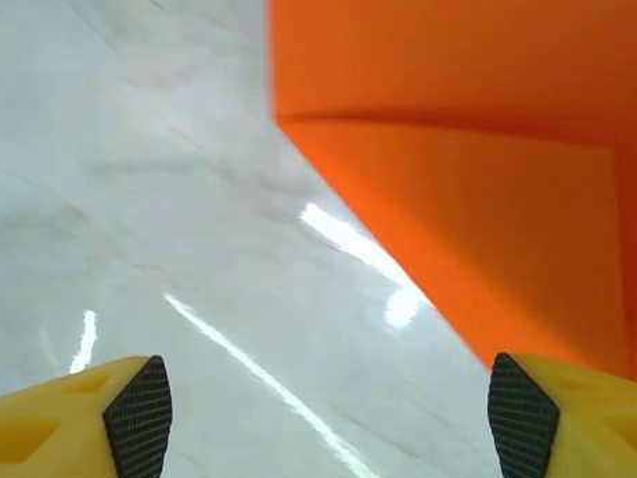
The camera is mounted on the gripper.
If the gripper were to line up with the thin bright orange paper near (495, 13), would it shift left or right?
The lateral correction needed for the thin bright orange paper near (495, 13) is to the right.
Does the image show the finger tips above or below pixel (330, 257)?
The finger tips appear below pixel (330, 257) in the image.
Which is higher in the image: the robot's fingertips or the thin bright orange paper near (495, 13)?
The thin bright orange paper near (495, 13) is higher in the image.
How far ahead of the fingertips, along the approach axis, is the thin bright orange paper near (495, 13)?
The remaining forward travel before the fingers are even with the thin bright orange paper near (495, 13) is 5.3 cm.
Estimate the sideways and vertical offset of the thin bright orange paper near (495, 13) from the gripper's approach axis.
Aligning the claw with the thin bright orange paper near (495, 13) in the end effector's frame takes 3.6 cm to the right and 5.3 cm up.
